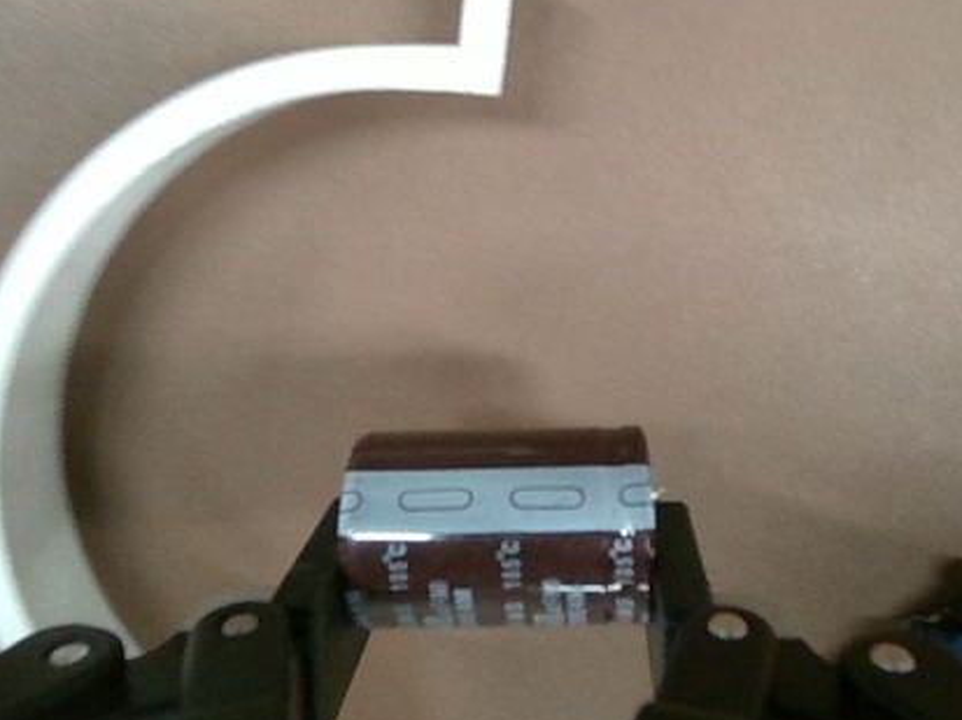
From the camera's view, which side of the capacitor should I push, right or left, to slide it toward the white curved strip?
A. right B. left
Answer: A
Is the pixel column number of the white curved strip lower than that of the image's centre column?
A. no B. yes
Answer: B
